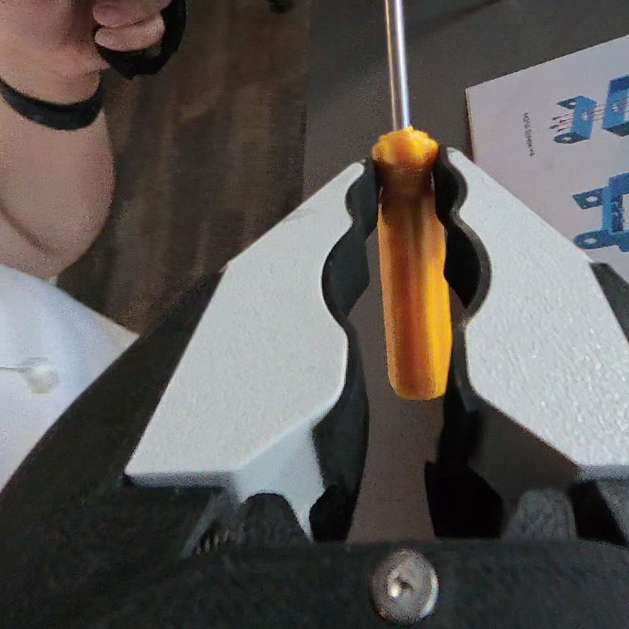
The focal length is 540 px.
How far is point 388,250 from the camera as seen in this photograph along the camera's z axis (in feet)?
0.46

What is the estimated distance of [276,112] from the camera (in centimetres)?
198.6

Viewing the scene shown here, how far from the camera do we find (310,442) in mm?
74

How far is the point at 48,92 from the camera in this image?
360 millimetres

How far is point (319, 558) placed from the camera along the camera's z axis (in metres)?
0.06
